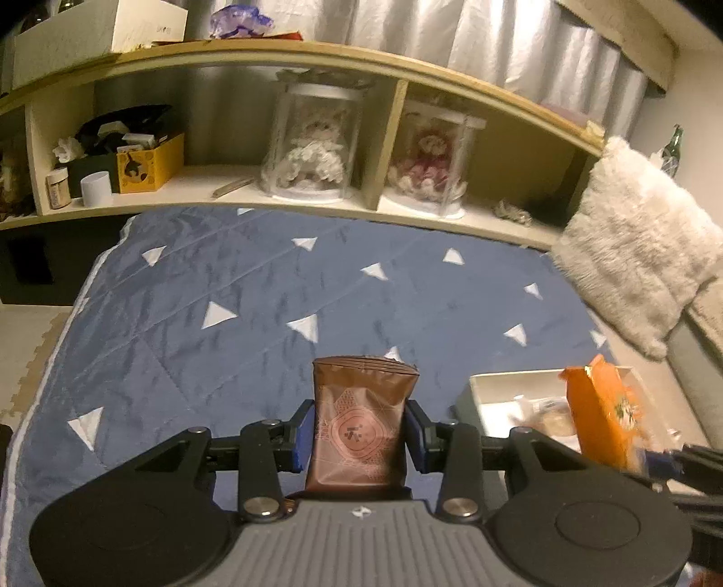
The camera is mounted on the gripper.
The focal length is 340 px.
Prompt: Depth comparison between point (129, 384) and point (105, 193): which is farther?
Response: My answer is point (105, 193).

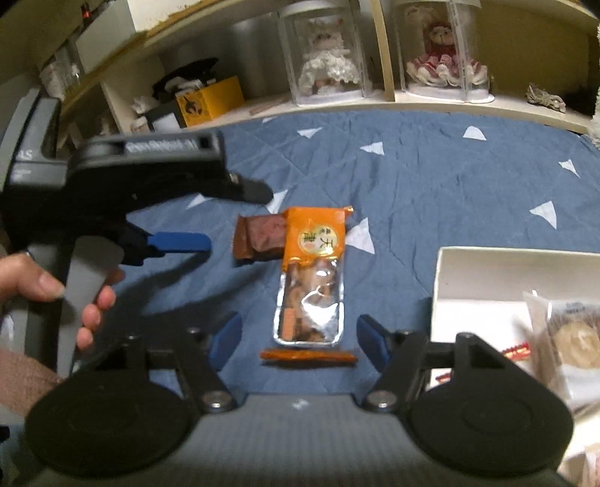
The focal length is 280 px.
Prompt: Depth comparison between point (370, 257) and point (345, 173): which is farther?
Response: My answer is point (345, 173).

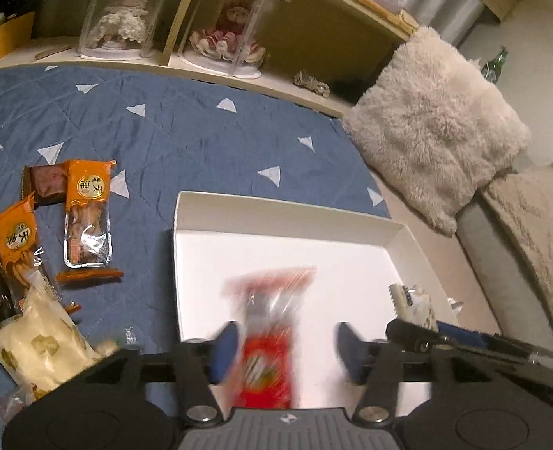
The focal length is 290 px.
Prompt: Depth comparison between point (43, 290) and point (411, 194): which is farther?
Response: My answer is point (411, 194).

